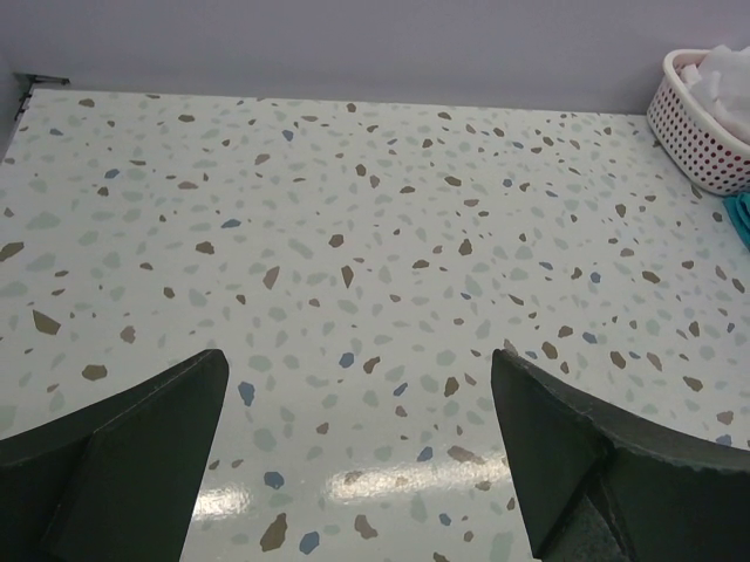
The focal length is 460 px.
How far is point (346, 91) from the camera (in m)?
0.635
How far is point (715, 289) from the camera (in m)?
0.520
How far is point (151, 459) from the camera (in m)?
0.098
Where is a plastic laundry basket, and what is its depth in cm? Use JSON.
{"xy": [715, 158], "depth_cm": 57.6}
